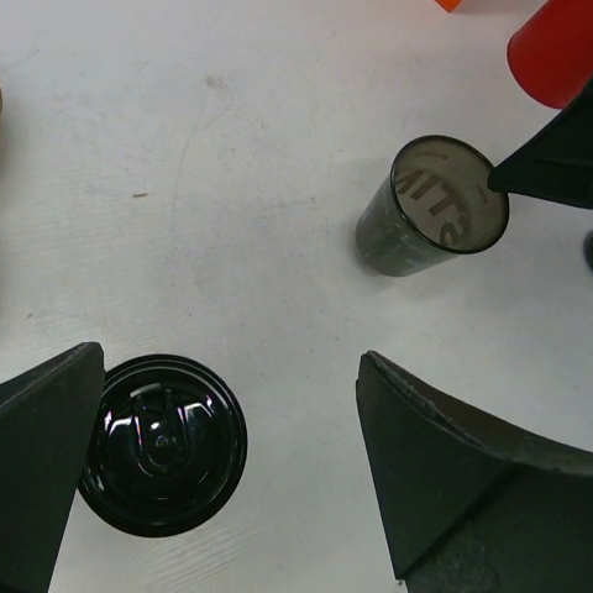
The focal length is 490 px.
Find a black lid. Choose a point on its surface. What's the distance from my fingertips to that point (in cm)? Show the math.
Where the fingertips would meet: pixel (228, 358), depth: about 14.9 cm
Black lid: pixel (168, 441), depth: about 27.2 cm
Forward = object depth - fingertip depth = 27.2 - 14.9 = 12.3 cm
Right of the fingertips: about -3.8 cm
Down from the fingertips: about 6.1 cm
Total distance = sqrt(forward^2 + right^2 + down^2) = sqrt(12.3^2 + (-3.8)^2 + 6.1^2) = 14.2 cm
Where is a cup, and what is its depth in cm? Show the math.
Location: (435, 210)
Edges: (358, 224), (487, 183)
Size in the image = sqrt((487 - 358)^2 + (224 - 183)^2) = 135 px
Real size: about 9.3 cm
Depth = focal length * real size / size in the image = 490 * 9.3 / 135 = 33.8 cm
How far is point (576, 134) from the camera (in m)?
0.281
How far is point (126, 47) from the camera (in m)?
0.413
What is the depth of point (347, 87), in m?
0.459
